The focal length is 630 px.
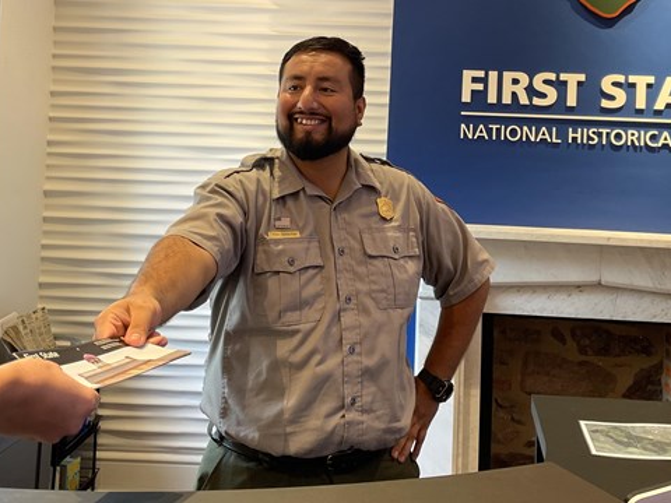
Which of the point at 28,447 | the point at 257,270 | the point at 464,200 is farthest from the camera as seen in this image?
the point at 464,200

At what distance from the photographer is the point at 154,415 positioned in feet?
10.7

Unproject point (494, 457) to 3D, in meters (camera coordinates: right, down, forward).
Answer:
(0.88, 1.14, 3.48)

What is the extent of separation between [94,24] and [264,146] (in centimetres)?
107

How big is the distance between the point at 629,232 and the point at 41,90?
2.93 metres

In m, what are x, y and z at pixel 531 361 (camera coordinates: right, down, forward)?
(1.11, 0.62, 3.54)

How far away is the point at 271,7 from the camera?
3.18 m

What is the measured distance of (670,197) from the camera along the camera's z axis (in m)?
2.94

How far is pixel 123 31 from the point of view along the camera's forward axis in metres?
3.23

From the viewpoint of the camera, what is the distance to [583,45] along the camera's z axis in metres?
2.99

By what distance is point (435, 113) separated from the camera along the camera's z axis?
309 centimetres

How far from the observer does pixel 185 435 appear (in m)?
3.25

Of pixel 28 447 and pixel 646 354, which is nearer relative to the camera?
pixel 28 447

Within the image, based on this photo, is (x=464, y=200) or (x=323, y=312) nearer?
(x=323, y=312)

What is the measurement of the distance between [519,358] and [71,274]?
8.07 feet

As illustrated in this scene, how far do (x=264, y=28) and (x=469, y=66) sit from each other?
1.04 metres

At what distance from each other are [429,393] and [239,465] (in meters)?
0.65

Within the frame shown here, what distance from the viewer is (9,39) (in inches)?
112

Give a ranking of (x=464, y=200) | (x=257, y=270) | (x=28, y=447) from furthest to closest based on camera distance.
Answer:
(x=464, y=200), (x=28, y=447), (x=257, y=270)

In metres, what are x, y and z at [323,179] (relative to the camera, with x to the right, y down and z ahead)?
(-0.03, -0.19, 1.69)

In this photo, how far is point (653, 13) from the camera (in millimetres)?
2960

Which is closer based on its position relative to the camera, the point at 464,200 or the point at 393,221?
the point at 393,221

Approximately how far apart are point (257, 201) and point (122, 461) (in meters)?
2.25
